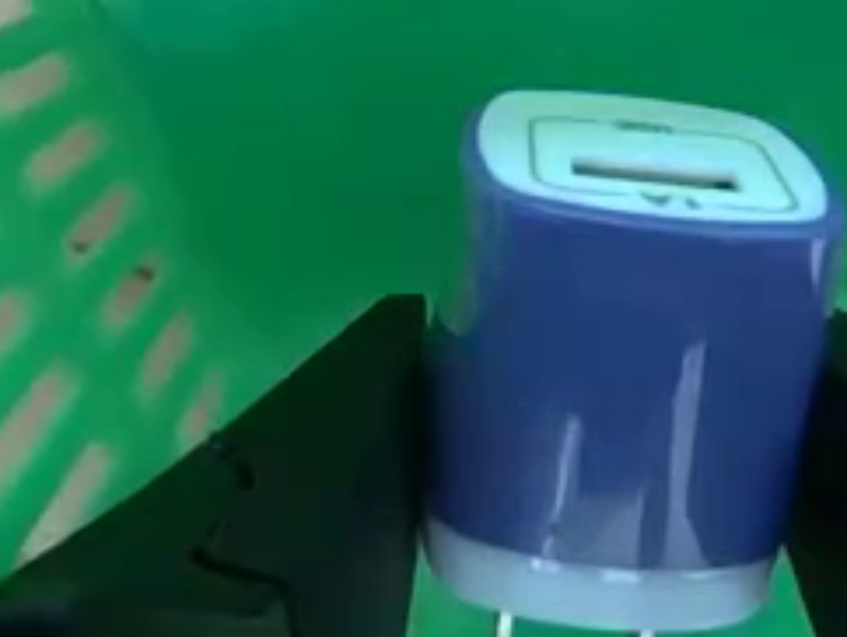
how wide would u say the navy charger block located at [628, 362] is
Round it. Roughly 3 cm
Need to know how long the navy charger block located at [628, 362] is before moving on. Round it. Roughly 4 cm
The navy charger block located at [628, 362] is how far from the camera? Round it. Roughly 8 cm
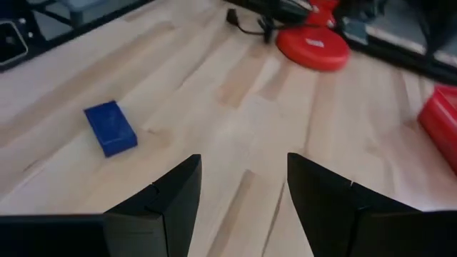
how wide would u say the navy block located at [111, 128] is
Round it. Roughly 3 cm
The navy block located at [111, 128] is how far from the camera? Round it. Roughly 24 cm
